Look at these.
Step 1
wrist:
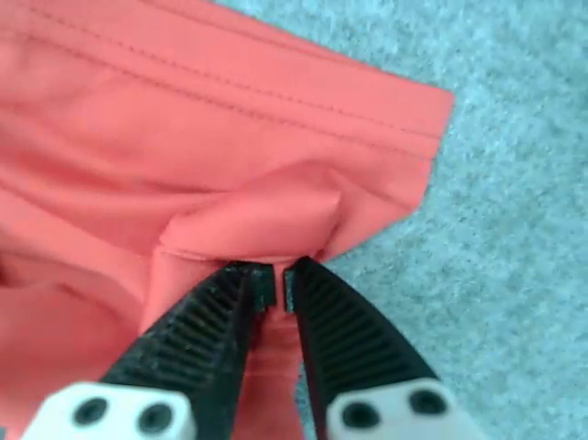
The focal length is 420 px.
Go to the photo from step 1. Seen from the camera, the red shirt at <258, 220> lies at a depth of 4.5 inches.
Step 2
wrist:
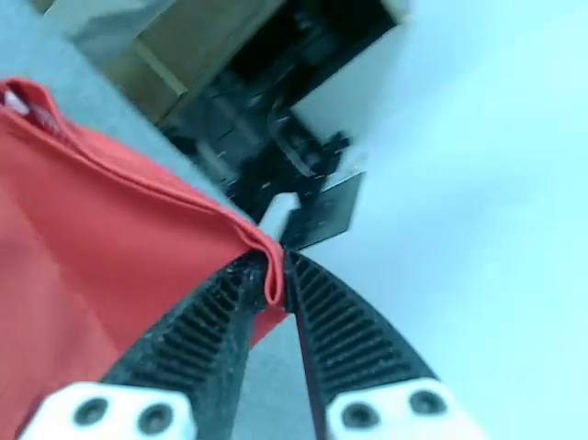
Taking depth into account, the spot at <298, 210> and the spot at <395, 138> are 17.4 inches apart.
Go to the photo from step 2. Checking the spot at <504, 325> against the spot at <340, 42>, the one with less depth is the spot at <504, 325>.
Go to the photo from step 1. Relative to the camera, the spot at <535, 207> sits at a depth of 4.9 inches.
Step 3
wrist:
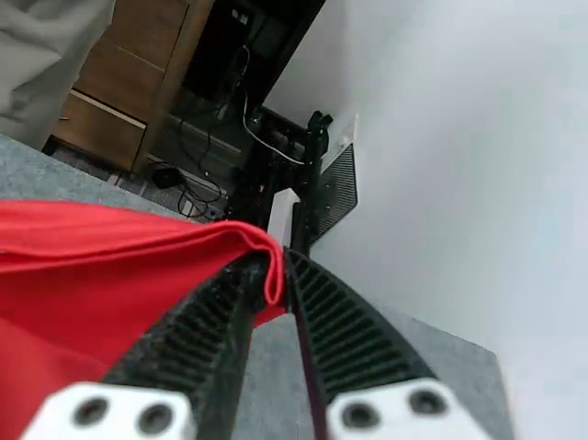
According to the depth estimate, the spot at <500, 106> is 33.9 inches from the camera.
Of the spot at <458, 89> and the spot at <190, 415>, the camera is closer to the spot at <190, 415>.
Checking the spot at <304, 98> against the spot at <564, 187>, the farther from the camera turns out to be the spot at <304, 98>.
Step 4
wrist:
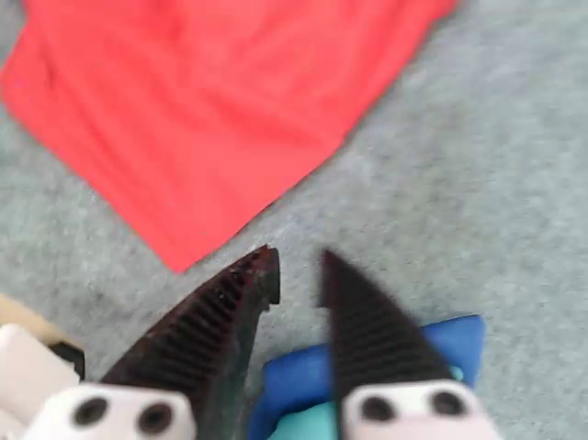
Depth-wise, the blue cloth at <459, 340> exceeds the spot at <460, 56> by 1.6 inches.
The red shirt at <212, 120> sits 7.7 inches from the camera.
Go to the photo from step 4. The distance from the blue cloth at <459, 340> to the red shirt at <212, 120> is 8.0 inches.
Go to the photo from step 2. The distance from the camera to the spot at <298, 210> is 62.9 inches.
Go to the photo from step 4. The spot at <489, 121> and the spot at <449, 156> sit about 1.2 inches from each other.
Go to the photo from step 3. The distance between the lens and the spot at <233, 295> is 4.5 inches.
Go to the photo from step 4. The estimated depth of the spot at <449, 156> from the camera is 9.4 inches.
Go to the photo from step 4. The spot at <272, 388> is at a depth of 8.8 inches.
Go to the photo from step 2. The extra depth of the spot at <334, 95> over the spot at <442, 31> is 11.6 inches.
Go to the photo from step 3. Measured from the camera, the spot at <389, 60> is 56.9 inches away.
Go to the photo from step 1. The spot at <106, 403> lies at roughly 2.9 inches from the camera.
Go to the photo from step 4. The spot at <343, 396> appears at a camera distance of 3.1 inches.
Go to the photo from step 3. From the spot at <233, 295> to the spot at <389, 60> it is 58.6 inches.
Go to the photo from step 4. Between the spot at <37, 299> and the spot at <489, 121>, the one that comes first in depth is the spot at <37, 299>.
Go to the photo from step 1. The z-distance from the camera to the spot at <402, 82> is 4.3 inches.
